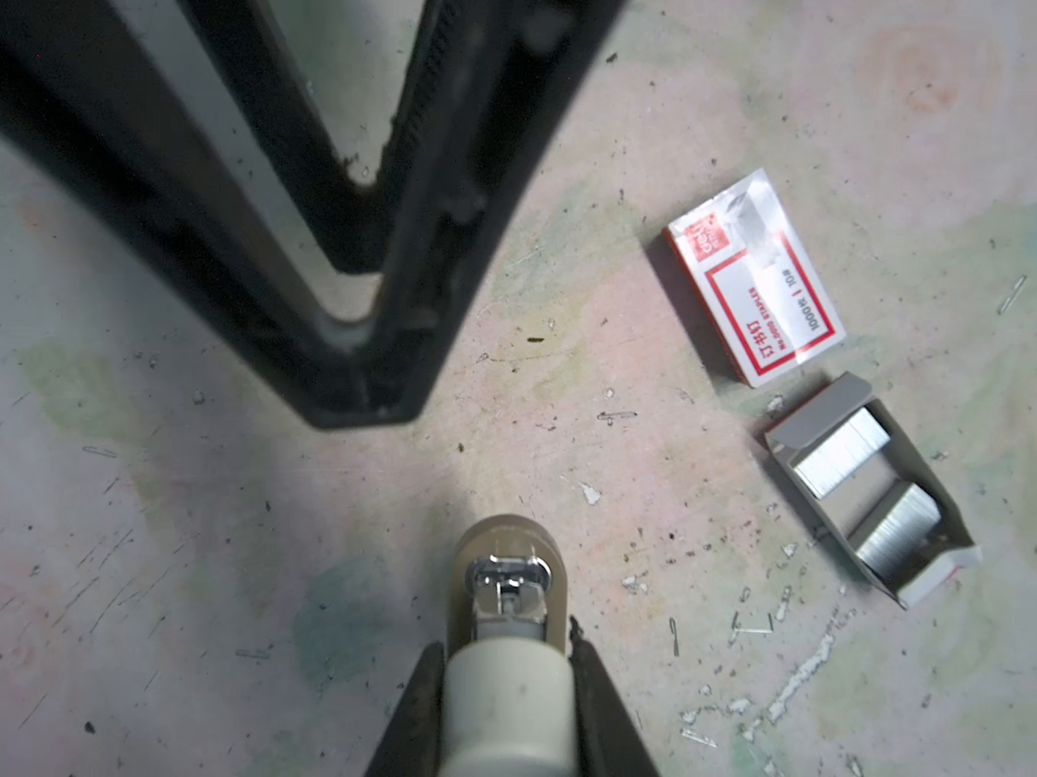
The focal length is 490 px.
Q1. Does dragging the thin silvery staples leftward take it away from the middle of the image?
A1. No.

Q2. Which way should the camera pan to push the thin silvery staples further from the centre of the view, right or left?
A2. Left.

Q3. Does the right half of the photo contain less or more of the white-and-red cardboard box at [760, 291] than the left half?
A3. More.

